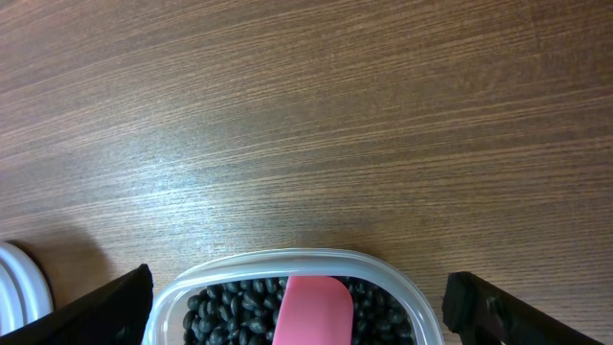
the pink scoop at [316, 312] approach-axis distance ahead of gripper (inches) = 1.4
